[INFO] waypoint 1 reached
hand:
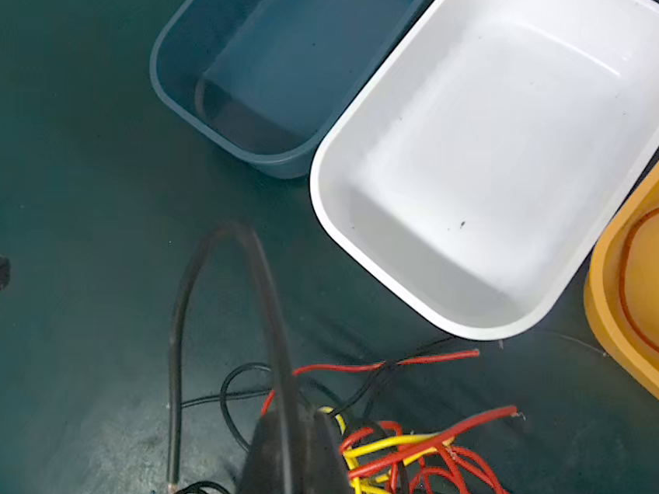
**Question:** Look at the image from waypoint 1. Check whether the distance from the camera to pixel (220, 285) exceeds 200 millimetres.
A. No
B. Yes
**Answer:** B

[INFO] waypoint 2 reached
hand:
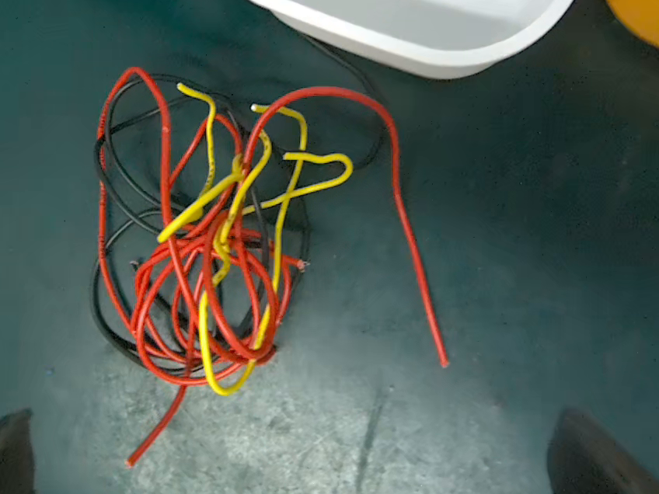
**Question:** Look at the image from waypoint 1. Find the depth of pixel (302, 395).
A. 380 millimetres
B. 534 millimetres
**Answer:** A

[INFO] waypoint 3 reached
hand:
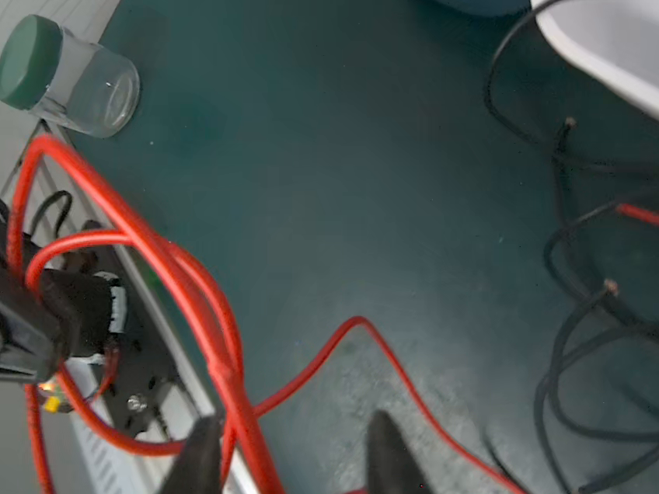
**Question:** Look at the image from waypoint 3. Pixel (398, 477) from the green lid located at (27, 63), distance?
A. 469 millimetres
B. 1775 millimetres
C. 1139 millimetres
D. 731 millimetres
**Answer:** A

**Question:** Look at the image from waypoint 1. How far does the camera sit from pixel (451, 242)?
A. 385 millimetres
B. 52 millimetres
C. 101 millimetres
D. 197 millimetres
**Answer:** A

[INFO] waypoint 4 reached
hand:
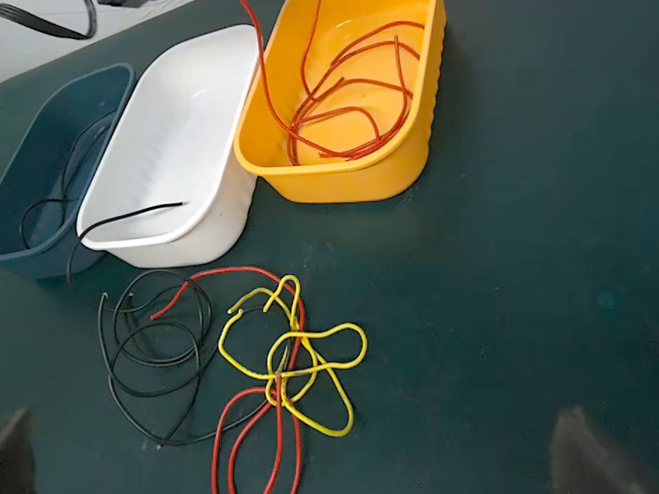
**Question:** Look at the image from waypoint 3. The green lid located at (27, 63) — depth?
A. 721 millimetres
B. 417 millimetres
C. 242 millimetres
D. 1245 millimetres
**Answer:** B

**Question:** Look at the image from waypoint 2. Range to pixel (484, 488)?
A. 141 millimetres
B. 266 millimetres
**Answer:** B

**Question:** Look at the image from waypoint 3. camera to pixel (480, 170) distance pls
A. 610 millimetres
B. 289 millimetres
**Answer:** B

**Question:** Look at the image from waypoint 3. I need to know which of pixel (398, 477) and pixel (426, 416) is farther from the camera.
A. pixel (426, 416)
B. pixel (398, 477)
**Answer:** A

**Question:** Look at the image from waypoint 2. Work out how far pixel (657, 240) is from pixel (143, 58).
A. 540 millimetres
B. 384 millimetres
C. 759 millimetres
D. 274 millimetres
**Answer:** D

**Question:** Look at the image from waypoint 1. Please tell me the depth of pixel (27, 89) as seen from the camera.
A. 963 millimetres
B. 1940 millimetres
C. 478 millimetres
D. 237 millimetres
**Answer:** C

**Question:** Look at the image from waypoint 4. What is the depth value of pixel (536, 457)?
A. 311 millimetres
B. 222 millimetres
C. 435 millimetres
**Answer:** A

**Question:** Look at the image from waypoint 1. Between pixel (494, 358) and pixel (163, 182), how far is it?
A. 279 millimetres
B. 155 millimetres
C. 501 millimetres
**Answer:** A

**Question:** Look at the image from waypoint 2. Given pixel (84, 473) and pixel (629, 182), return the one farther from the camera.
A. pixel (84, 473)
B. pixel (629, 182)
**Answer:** A

